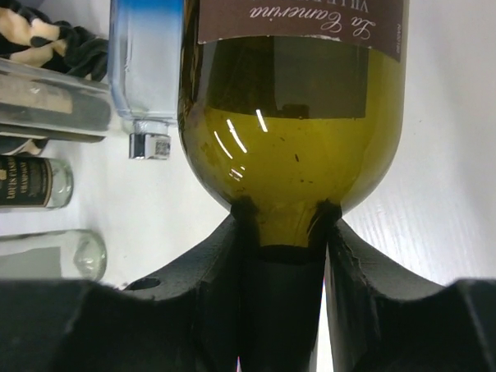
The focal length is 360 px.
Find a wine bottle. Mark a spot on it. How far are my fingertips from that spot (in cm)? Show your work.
Where the fingertips would meet: at (285, 216), depth ≈ 15.0 cm
Wine bottle: at (8, 98), depth ≈ 38.9 cm
Forward = object depth - fingertip depth = 38.9 - 15.0 = 23.9 cm
Right of the fingertips ≈ -30.9 cm
Down from the fingertips ≈ -10.2 cm
Straight-line distance = √(forward² + right² + down²) = √(23.9² + (-30.9)² + (-10.2)²) = 40.4 cm
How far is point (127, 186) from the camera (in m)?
0.456
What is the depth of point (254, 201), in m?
0.107
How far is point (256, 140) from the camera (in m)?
0.100
